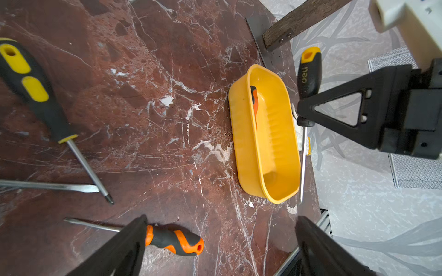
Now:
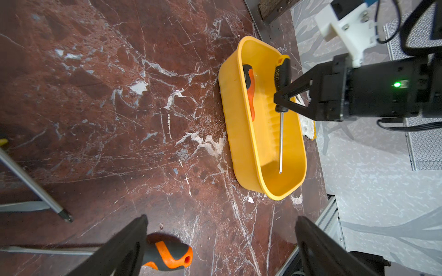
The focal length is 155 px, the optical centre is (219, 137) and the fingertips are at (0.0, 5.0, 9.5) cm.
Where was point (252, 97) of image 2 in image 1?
[256, 114]
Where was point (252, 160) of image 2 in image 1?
[255, 166]
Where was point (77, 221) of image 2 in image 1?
[117, 205]
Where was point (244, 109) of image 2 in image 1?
[250, 123]
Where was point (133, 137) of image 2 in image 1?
[160, 140]
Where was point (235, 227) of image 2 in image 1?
[237, 228]
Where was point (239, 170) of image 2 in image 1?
[243, 176]
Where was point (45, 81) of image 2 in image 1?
[102, 92]
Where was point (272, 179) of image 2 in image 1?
[272, 186]
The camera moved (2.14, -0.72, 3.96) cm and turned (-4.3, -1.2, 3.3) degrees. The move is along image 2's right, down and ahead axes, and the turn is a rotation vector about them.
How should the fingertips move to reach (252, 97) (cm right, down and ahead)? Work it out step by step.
In image 1: (256, 114)
Lens distortion: small
With the camera's turn undone = (256, 114) rotated by (4.3, 1.2, -3.3) degrees = (258, 100)
Disparity in x = 258 − 252 = 6 px, too small to triangulate
Estimated depth ≈ 29.4 cm
Right of the camera ≈ 6.2 cm
Down from the camera ≈ -7.1 cm
From the fingertips = (right, down, depth) − fingertips = (6.2, -7.1, 29.4) − (0.0, 5.0, 9.5) = (6.2, -12.1, 19.9) cm
Would closing now pinch that exact spot? no
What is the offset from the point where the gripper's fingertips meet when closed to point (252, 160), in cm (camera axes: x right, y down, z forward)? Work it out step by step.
In image 1: (255, 166)
Lens distortion: small
With the camera's turn undone = (255, 166) rotated by (4.3, 1.2, -3.3) degrees = (259, 152)
Disparity in y = 152 − 160 = -8 px, too small to triangulate
Estimated depth ≈ 22.0 cm
Right of the camera = (x − centre x) × depth / focal length = (252 − 219) × 22.0 / 155 = 4.7 cm
Down from the camera = (y − centre y) × depth / focal length = (160 − 137) × 22.0 / 155 = 3.3 cm
From the fingertips = (right, down, depth) − fingertips = (4.7, 3.3, 22.0) − (0.0, 5.0, 9.5) = (4.7, -1.7, 12.5) cm
Would closing now pinch that exact spot? no
